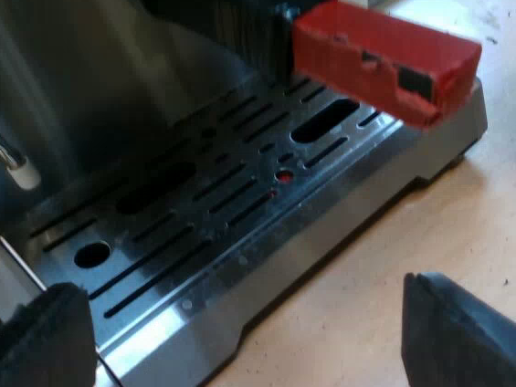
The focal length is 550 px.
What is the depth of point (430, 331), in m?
0.104
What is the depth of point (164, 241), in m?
0.293
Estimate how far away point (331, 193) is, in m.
0.311
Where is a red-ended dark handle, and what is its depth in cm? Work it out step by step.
Location: (384, 52)
Endpoints: (291, 37), (470, 92)
Apparent size = sqrt((470 - 291)^2 + (92 - 37)^2) = 187 px
Physical size: about 4.9 cm
Distance = focal length * physical size / apparent size = 550 * 4.9 / 187 = 14.4 cm
